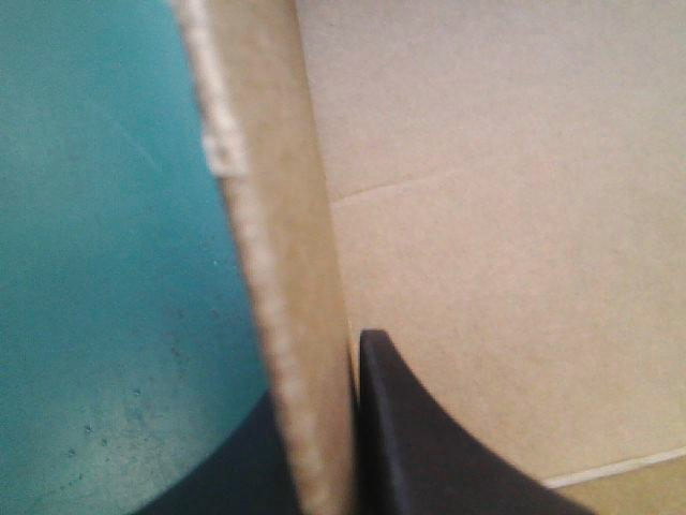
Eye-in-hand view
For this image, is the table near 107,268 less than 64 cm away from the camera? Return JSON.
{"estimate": true}
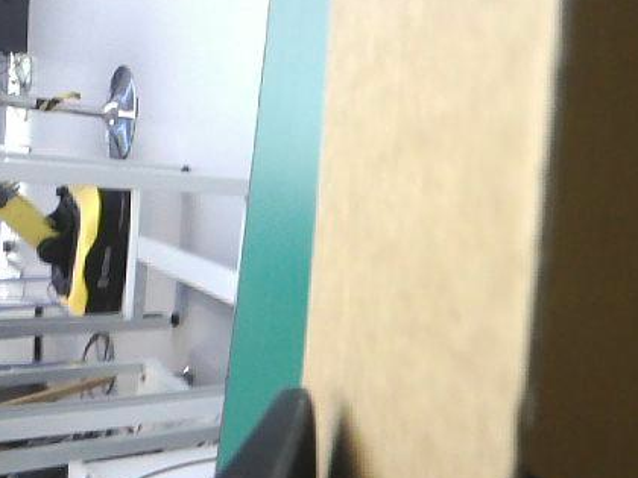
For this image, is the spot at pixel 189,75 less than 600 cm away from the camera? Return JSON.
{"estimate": true}
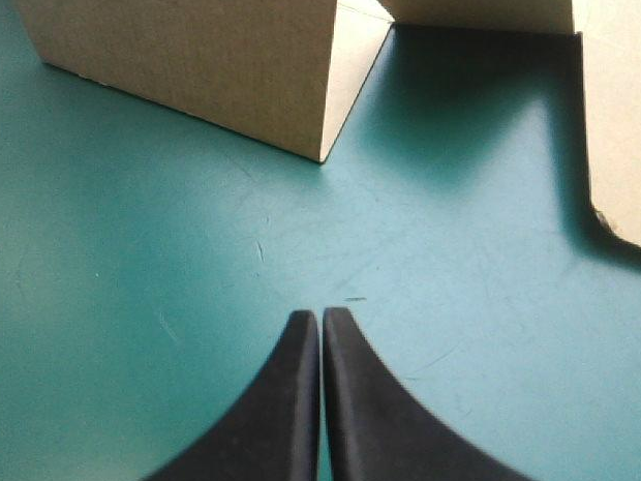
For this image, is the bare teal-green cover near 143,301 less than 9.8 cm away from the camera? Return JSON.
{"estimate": false}
